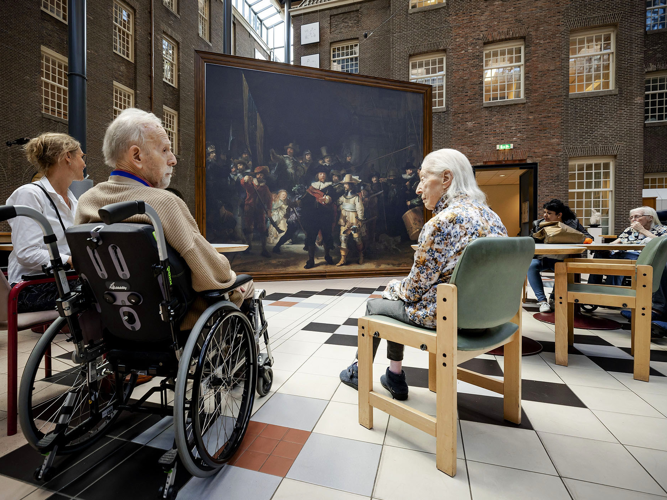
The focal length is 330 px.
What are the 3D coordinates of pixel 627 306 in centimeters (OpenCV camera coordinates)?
(198, 39, 232)

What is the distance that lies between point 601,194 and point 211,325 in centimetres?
1266

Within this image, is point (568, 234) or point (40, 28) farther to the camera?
point (40, 28)

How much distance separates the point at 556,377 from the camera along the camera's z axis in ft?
7.44

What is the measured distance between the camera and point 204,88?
19.4ft

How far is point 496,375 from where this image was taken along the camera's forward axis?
2280mm

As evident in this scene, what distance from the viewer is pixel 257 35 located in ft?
62.5

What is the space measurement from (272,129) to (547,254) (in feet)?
18.3

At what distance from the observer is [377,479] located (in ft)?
4.15

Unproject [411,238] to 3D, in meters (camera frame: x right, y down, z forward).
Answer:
(1.82, -0.27, 7.88)

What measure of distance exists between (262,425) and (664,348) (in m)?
3.32

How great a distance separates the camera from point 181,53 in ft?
43.2

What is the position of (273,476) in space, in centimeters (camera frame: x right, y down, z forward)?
(-23, 87, 126)

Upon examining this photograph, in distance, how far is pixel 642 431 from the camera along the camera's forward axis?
5.33 feet

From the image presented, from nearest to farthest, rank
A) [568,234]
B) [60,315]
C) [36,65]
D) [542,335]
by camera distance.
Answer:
[60,315] → [542,335] → [568,234] → [36,65]

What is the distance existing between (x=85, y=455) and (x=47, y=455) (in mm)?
188

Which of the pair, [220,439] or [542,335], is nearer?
[220,439]

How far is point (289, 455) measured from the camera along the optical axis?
1.39 m

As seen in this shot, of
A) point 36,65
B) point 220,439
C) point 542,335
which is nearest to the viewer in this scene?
point 220,439

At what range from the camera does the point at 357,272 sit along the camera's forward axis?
7.33m

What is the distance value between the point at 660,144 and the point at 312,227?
12079mm

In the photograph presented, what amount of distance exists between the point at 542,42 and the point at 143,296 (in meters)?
13.0

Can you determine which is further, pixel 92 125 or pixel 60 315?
pixel 92 125
